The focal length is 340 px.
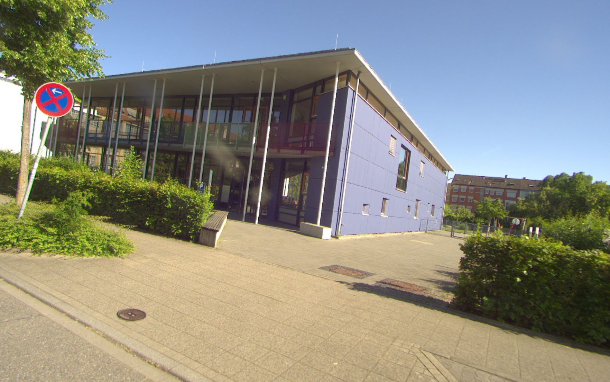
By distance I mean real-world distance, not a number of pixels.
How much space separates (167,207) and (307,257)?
3623 mm

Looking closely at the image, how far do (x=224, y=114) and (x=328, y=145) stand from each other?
13.5 meters

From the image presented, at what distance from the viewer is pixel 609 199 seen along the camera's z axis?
149 feet

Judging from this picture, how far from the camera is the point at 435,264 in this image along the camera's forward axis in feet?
35.5

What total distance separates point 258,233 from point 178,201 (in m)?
3.77

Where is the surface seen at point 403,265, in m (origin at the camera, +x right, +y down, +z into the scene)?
(2.73, 1.99, 9.46)

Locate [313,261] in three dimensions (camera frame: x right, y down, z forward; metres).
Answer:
(0.19, 1.61, 8.10)

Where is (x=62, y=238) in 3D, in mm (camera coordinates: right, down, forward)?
(-4193, 788, 5816)

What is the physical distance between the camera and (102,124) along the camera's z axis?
75.8ft

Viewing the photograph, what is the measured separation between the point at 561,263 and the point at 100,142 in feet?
83.9

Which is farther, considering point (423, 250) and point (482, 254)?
point (423, 250)

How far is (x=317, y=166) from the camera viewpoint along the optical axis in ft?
49.7

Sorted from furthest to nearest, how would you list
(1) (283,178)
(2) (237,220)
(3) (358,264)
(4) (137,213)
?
(1) (283,178) → (2) (237,220) → (4) (137,213) → (3) (358,264)

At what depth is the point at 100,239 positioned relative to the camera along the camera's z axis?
5993 mm

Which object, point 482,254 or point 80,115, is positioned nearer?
point 482,254

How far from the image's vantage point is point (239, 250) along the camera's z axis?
8.25m

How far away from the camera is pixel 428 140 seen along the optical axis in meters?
25.6

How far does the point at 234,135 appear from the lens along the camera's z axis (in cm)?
1706

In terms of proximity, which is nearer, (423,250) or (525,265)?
(525,265)

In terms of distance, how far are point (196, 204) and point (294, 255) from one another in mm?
2700

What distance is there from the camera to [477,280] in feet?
17.6

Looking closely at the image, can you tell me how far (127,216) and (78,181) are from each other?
2.87 metres

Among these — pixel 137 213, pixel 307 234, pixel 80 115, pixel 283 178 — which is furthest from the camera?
pixel 80 115
